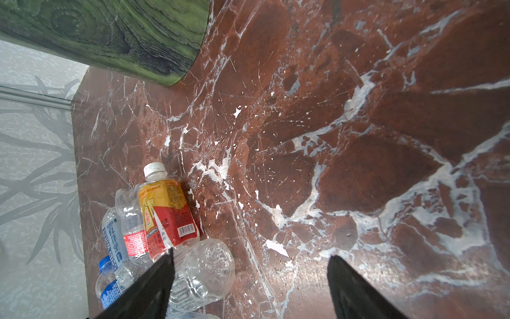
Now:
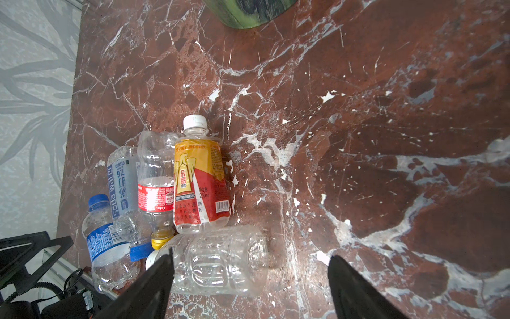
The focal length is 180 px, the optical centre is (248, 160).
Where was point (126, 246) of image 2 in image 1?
hidden
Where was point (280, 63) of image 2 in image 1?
[201, 99]
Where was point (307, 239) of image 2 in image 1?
[256, 233]
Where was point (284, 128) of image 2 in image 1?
[217, 148]
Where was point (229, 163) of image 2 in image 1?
[190, 192]
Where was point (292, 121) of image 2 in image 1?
[220, 140]
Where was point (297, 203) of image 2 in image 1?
[242, 206]
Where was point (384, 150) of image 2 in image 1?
[283, 138]
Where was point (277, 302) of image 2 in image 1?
[252, 299]
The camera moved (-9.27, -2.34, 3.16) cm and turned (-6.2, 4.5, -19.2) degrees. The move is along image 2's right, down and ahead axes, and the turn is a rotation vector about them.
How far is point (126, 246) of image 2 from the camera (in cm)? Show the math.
Same point in image 1: hidden, so can't triangulate
Depth by eye ~ 29.8 cm
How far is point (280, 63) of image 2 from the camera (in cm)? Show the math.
Same point in image 1: (201, 99)
Lens distortion: small, but non-square pixels can throw off triangulation
Depth by eye ~ 22.1 cm
